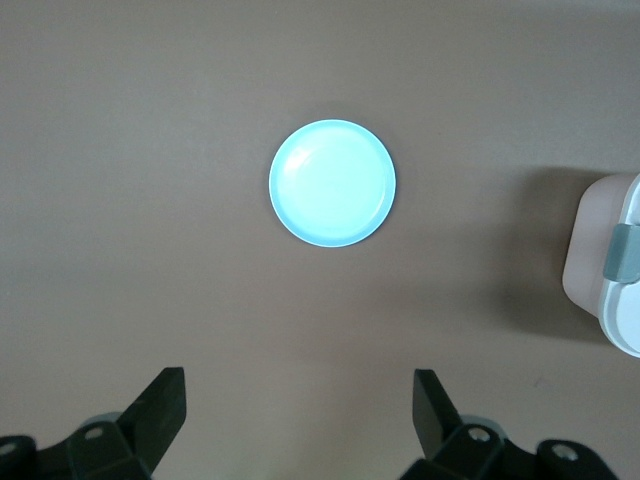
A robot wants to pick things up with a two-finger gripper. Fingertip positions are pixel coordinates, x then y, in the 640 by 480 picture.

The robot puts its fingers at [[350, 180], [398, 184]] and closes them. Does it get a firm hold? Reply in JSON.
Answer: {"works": true}

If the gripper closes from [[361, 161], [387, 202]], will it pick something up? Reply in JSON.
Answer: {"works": false, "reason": "too_narrow"}

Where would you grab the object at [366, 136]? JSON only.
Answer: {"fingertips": [[330, 118], [330, 180]]}

